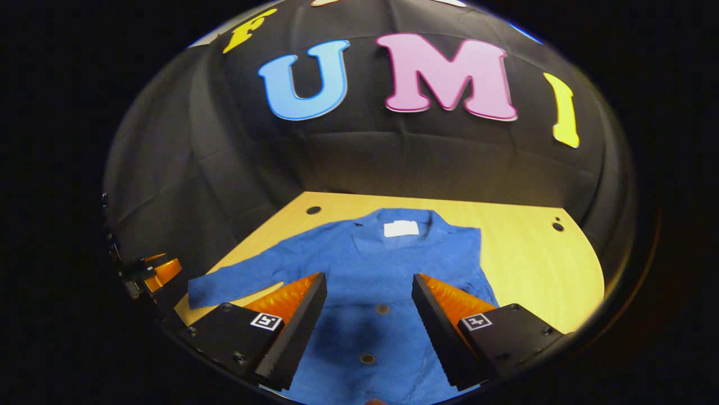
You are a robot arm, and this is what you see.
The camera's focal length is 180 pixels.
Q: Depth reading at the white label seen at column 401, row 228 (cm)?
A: 44.6 centimeters.
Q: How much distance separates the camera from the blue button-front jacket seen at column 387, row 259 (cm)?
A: 34.8 centimeters.
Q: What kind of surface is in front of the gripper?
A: It is a light yellowish, wood-coloured tabletop with a dark cloth behind it.
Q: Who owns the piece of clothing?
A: Can't tell from the photo.
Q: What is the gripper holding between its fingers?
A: Nothing, the fingers are apart.
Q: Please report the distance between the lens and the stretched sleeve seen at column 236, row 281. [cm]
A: 31.3 centimeters.
